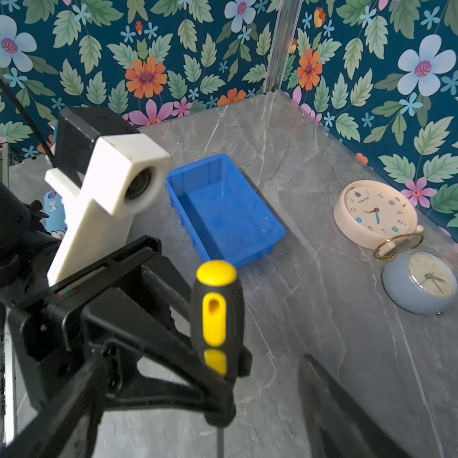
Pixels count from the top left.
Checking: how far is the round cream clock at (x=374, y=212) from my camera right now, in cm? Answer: That's 44.9 centimeters.
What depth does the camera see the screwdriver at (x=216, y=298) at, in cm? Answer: Somewhere near 10.6 centimeters.
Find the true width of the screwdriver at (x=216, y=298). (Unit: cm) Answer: 2.4 centimeters, roughly.
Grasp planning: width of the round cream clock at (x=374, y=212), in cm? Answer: About 13.2 centimeters across.
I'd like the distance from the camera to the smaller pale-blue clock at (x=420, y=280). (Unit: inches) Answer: That's 14.2 inches.
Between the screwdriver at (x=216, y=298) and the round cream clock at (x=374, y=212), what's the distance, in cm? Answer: Estimated: 45.7 centimeters.
